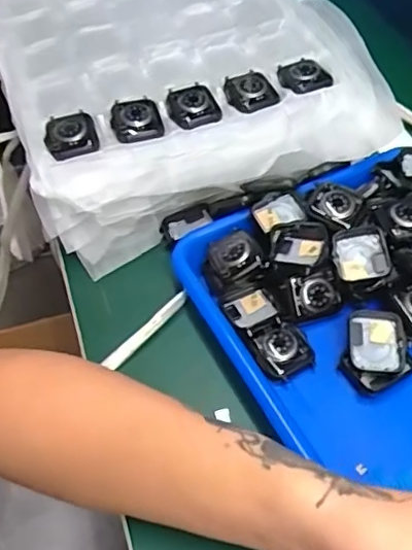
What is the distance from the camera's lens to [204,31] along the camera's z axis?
0.528m

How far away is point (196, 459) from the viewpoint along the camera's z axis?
0.291m

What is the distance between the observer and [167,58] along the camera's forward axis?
0.515 metres

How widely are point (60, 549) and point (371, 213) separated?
0.794m

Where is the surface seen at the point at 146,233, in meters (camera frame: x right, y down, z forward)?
(-0.047, -0.034, 0.469)

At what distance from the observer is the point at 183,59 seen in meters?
0.509

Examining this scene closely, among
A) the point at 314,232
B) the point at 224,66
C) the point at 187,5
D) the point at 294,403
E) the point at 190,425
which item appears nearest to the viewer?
the point at 190,425

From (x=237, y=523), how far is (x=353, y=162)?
0.305 m

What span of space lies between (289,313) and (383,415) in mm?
92

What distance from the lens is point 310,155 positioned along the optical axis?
452mm

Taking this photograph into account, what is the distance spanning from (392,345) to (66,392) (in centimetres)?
21.4

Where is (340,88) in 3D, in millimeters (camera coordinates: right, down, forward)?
(110, -153, 467)

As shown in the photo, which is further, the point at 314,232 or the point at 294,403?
the point at 314,232

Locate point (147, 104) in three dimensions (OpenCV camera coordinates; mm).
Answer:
(-47, -137, 466)

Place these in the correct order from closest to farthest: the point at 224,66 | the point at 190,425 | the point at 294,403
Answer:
the point at 190,425
the point at 294,403
the point at 224,66

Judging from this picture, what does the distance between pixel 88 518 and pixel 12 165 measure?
0.608 m

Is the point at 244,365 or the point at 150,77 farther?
the point at 150,77

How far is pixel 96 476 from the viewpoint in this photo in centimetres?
32.0

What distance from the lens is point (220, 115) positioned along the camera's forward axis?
1.505 ft

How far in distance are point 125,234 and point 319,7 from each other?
27.4 cm

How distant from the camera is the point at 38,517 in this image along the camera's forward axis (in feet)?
3.163

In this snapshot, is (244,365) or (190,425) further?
(244,365)

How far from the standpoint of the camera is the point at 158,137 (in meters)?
0.448
